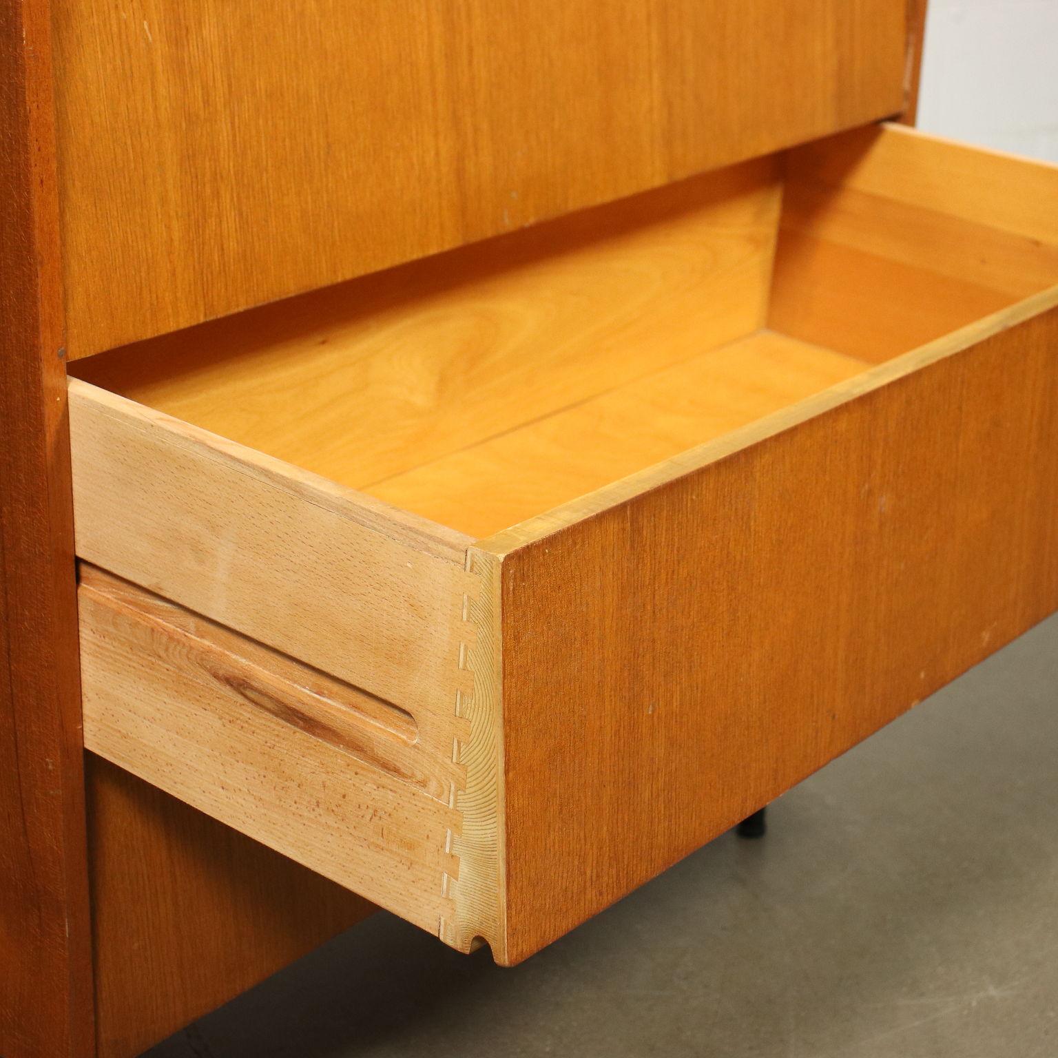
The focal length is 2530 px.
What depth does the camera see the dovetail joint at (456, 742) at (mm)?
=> about 1244 mm
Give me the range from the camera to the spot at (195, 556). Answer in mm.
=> about 1343 mm
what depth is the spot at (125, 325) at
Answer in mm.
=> about 1414 mm
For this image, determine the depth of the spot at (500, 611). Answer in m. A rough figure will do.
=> about 1.21 m
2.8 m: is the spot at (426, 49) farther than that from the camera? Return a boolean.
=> false
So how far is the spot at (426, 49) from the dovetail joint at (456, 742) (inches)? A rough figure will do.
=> about 19 in
